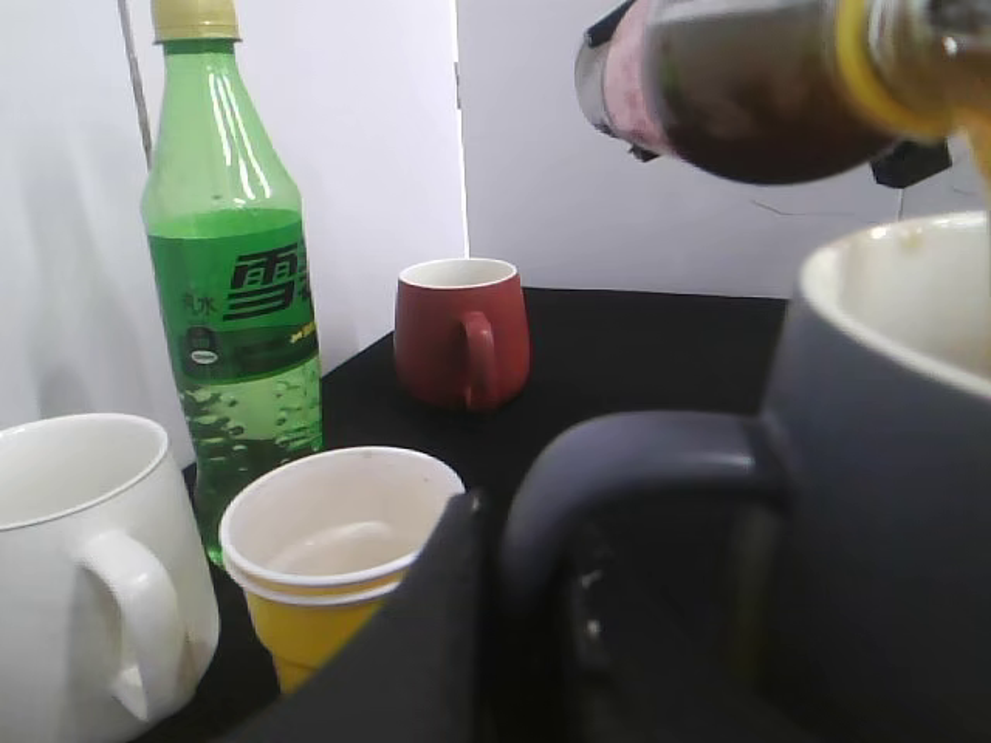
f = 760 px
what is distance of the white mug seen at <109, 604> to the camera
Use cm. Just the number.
24.5

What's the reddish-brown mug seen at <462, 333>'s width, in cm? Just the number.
8.6

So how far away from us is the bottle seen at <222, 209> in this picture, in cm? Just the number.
28.8

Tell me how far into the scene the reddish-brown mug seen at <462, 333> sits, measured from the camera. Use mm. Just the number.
462

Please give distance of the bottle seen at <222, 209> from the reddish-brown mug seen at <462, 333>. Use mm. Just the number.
197

